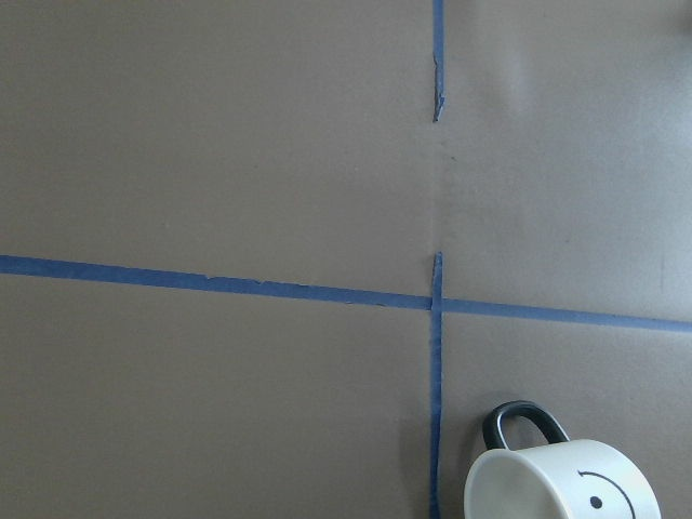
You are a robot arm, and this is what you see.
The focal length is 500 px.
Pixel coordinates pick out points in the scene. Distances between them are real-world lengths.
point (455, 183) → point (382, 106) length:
8.3 cm
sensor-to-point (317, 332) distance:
33.1 cm
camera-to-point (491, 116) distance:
42.4 cm
